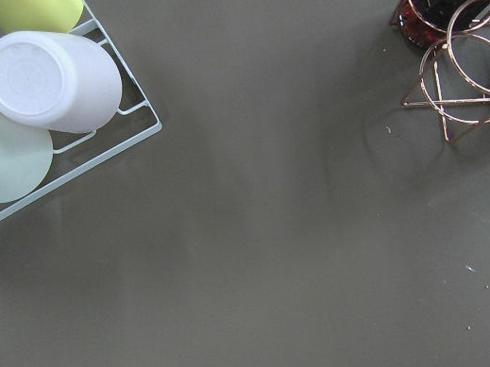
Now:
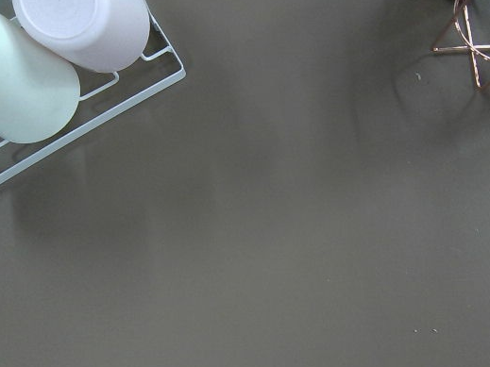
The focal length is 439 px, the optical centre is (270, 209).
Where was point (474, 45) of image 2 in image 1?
[443, 102]
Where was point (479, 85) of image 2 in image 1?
[447, 139]
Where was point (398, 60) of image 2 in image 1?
[369, 114]
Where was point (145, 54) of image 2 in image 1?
[122, 108]
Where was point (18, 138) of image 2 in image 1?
out of view
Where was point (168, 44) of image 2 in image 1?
[145, 99]
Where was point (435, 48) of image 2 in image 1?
[405, 103]
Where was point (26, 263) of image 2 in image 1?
[0, 314]
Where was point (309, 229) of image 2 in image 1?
[280, 280]
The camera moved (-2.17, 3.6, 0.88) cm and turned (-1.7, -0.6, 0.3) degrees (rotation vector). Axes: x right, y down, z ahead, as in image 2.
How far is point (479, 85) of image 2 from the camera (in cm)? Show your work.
Match in image 1: (447, 139)
Lens distortion: small
Without the rotation = (447, 139) rotated by (1.7, 0.6, -0.3) degrees = (453, 124)
Shift in y = 124 − 85 = 39 px
Pixels from centre = 124 − 209 = -85 px
Depth = (focal length × move down − pixels from centre × move ahead) ÷ shift = (439 × 3.6 − (-85) × 0.88) ÷ 39 = (1580.4 − (-74.8)) ÷ 39 = 1655.2 ÷ 39 = 42.4 cm
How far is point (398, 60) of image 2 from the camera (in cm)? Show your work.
Match in image 1: (369, 114)
Lens distortion: small
Without the rotation = (369, 114) rotated by (1.7, 0.6, -0.3) degrees = (374, 99)
Shift in y = 99 − 60 = 39 px
Pixels from centre = 99 − 209 = -110 px
Depth = (focal length × move down − pixels from centre × move ahead) ÷ shift = (439 × 3.6 − (-110) × 0.88) ÷ 39 = (1580.4 − (-96.8)) ÷ 39 = 1677.2 ÷ 39 = 43.0 cm
